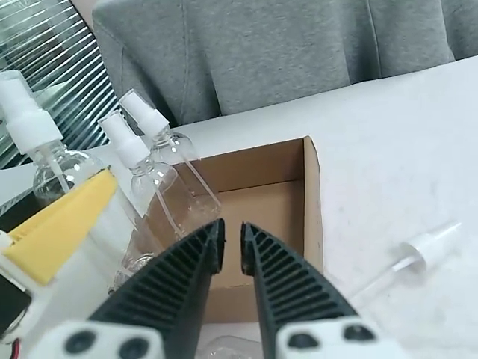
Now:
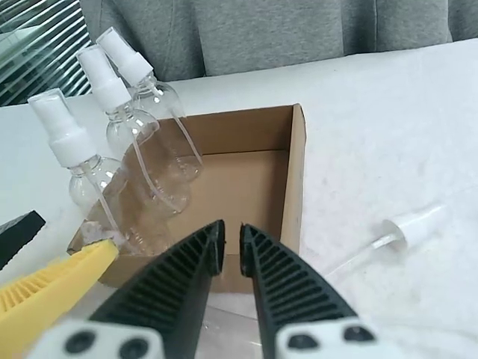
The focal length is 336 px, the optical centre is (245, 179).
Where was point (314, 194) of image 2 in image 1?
[332, 221]
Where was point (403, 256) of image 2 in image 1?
[425, 277]
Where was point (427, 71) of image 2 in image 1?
[432, 92]
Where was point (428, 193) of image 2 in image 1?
[443, 212]
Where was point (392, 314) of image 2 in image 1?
[417, 335]
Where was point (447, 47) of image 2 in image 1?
[449, 67]
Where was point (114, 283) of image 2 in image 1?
hidden
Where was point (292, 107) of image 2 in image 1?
[302, 139]
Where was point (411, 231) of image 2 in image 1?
[428, 252]
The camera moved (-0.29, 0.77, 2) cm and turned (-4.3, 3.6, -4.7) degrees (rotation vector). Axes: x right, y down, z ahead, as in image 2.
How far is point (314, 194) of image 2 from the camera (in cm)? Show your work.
Same point in image 1: (332, 221)
Lens distortion: small
Without the rotation = (332, 221) rotated by (4.3, -3.6, 4.7) degrees = (307, 201)
Parallax in x = 307 − 314 = -7 px, too small to triangulate
Depth by eye ≈ 30.4 cm
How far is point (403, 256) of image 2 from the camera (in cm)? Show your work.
Same point in image 1: (425, 277)
Lens distortion: small
Without the rotation = (425, 277) rotated by (4.3, -3.6, 4.7) degrees = (388, 260)
Parallax in x = 388 − 403 = -15 px
Pixels from centre = 388 − 245 = 143 px
Depth = (focal length × move right − pixels from centre × move ahead) / parallax = (336 × (-0.29) − 143 × 2) / (-15) = (-97.44 − 286) / (-15) = -383.44 / (-15) = 25.6 cm
